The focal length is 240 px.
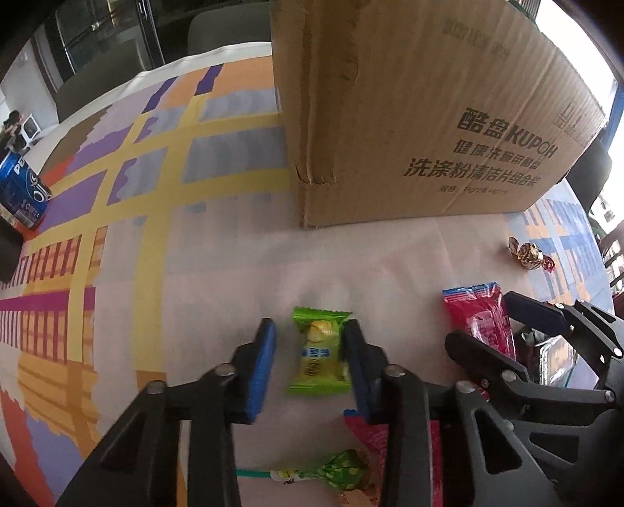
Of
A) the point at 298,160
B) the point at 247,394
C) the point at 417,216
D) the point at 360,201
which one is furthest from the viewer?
the point at 417,216

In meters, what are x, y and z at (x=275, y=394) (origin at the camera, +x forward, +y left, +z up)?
(0.110, 0.017, -0.067)

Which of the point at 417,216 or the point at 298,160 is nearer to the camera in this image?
the point at 298,160

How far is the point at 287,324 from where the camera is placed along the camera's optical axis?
0.411 feet

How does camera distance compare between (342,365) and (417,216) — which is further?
(417,216)

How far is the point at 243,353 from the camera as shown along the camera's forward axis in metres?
0.089

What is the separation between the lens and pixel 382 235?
0.485 ft

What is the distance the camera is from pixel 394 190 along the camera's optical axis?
0.118 metres

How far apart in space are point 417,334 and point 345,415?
0.061 meters

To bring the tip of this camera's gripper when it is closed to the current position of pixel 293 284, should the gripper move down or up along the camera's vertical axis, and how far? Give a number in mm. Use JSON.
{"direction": "up", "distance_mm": 24}

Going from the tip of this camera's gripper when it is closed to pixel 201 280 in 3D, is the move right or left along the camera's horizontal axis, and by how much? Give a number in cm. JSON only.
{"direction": "left", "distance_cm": 6.4}

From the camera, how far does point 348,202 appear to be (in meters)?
0.124

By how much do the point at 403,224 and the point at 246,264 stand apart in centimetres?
10.5

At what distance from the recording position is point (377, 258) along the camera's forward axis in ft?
0.465

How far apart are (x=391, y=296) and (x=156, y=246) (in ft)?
0.515

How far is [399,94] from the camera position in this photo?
6.2 centimetres

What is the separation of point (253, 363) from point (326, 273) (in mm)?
71

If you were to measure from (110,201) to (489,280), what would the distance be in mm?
322

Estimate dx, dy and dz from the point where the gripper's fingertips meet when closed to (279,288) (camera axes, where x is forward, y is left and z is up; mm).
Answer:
(3, 17, 22)

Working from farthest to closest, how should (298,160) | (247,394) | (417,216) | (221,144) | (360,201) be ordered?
(221,144)
(417,216)
(360,201)
(298,160)
(247,394)

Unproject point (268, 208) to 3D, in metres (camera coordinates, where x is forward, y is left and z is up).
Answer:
(0.154, 0.027, 0.037)

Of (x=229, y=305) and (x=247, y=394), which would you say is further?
(x=229, y=305)

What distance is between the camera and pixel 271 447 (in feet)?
0.322

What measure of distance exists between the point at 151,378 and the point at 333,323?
0.113 m

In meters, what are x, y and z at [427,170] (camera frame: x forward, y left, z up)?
(0.103, -0.059, 0.048)

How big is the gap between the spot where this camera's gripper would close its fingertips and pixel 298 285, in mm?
24

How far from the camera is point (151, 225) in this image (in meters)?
0.148
